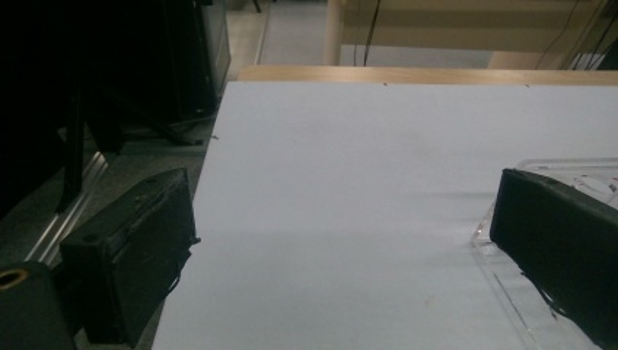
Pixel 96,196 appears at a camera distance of 1.149m.
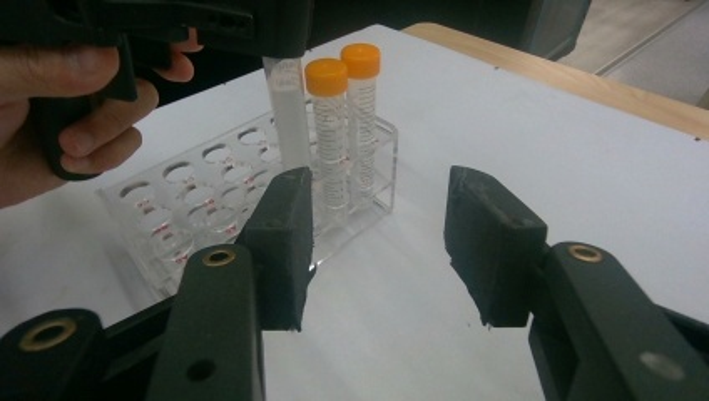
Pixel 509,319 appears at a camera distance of 0.081m.
